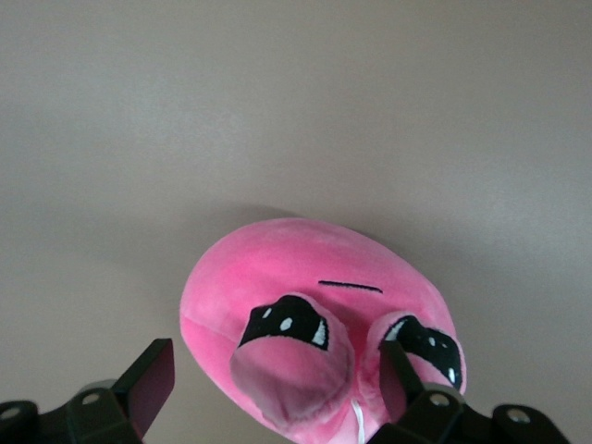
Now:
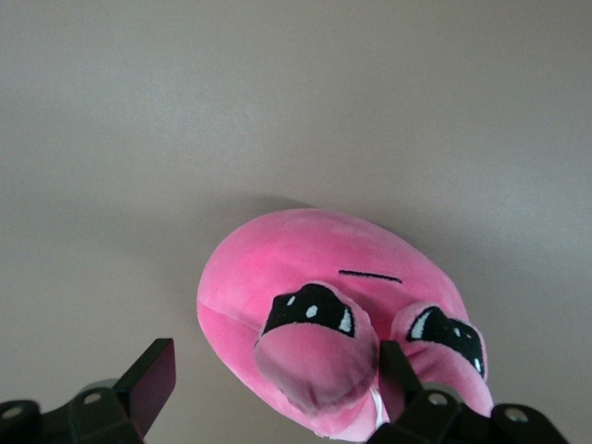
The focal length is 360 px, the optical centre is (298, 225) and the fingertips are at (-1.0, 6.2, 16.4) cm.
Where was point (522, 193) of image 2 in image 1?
[507, 199]
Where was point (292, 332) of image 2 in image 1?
[264, 345]
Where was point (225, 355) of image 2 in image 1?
[207, 367]
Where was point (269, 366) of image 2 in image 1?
[243, 380]
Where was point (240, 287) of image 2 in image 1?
[220, 298]
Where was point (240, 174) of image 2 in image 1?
[225, 184]
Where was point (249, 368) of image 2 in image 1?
[230, 380]
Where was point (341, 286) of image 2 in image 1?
[320, 297]
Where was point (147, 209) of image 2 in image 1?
[132, 220]
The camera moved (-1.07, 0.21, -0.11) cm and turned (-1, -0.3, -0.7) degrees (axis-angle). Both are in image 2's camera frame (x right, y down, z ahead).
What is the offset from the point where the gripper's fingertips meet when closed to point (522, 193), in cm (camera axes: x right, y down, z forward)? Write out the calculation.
Match in image 1: (507, 199)
Lens distortion: small
Without the rotation = (507, 199) rotated by (1, 0.3, 0.7) degrees = (510, 195)
Shift in x = 510 − 522 = -12 px
Pixels from centre = 510 − 298 = 212 px
Depth = (focal length × move right − pixels from centre × move ahead) / shift = (360 × (-1.07) − 212 × (-0.11)) / (-12) = (-385.2 − (-23.32)) / (-12) = -361.88 / (-12) = 30.2 cm
Right of the camera ≈ 19.0 cm
Down from the camera ≈ -2.7 cm
From the fingertips = (right, down, depth) − fingertips = (19.0, -2.7, 30.2) − (-1.0, 6.2, 16.4) = (20.0, -8.9, 13.8) cm
Between the fingers? no
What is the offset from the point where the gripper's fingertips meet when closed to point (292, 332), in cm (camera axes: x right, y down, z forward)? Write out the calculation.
Match in image 1: (264, 345)
Lens distortion: small
Without the rotation = (264, 345) rotated by (1, 0.3, 0.7) degrees = (265, 338)
Shift in x = 265 − 292 = -27 px
Pixels from centre = 265 − 298 = -33 px
Depth = (focal length × move right − pixels from centre × move ahead) / shift = (360 × (-1.07) − (-33) × (-0.11)) / (-27) = (-385.2 − 3.63) / (-27) = -388.83 / (-27) = 14.4 cm
Right of the camera = (x − centre x) × depth / focal length = (292 − 298) × 14.4 / 360 = -0.2 cm
Down from the camera = (y − centre y) × depth / focal length = (332 − 225) × 14.4 / 360 = 4.3 cm
From the fingertips = (right, down, depth) − fingertips = (-0.2, 4.3, 14.4) − (-1.0, 6.2, 16.4) = (0.8, -1.9, -2.0) cm
Between the fingers? no
